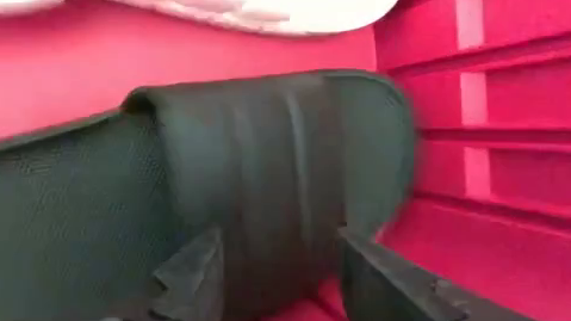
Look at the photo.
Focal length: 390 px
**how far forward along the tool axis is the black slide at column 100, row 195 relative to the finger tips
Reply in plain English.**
For the fingertips to be even with the black slide at column 100, row 195, the arm must advance 2.4 cm.

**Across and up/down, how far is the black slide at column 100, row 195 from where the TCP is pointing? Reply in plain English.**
Getting the TCP in line with the black slide at column 100, row 195 takes 5.9 cm to the left and 0.4 cm up.

